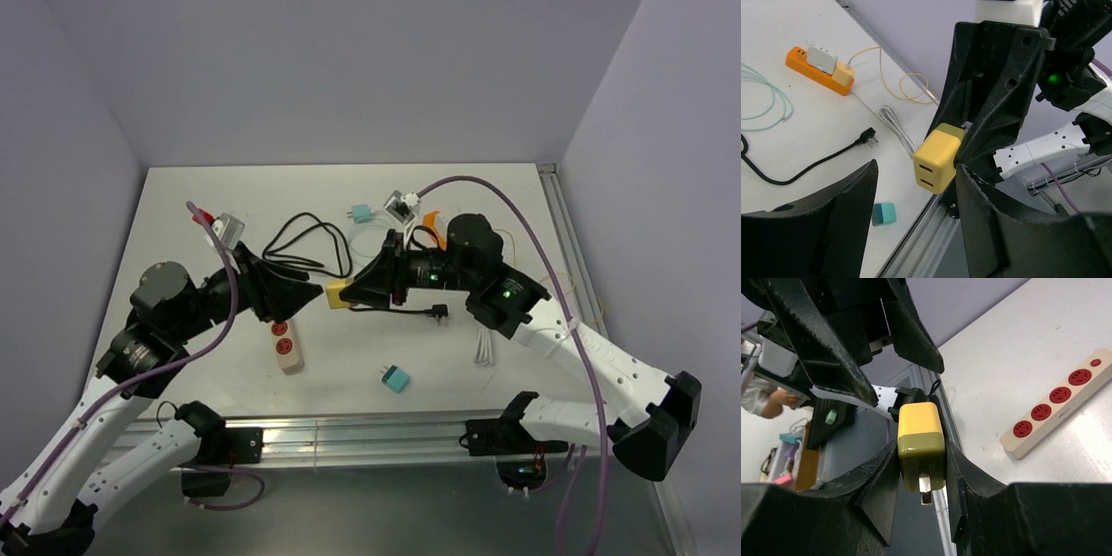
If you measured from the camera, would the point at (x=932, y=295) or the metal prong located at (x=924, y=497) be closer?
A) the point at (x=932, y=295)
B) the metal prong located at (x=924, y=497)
B)

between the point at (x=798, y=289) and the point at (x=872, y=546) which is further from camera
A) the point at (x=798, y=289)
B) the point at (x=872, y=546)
A)

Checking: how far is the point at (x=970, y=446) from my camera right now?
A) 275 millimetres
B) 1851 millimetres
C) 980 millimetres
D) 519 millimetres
D)

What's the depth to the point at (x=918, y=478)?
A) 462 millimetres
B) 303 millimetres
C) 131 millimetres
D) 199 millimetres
C)

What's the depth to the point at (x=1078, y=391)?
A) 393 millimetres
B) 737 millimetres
A)

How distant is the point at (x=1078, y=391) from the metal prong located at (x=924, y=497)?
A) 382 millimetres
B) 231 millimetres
A)

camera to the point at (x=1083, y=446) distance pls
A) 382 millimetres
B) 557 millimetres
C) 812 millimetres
A)

